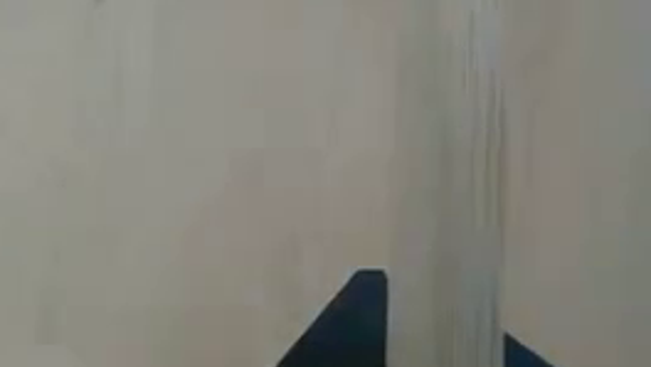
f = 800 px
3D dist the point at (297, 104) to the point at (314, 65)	1.1 cm.
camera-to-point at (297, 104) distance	20.0 cm.
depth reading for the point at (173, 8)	20.3 cm.
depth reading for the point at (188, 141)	20.0 cm.
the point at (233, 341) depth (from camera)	19.4 cm.
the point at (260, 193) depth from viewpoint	19.8 cm.
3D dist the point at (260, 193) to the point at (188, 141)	2.2 cm.
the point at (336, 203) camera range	19.7 cm.
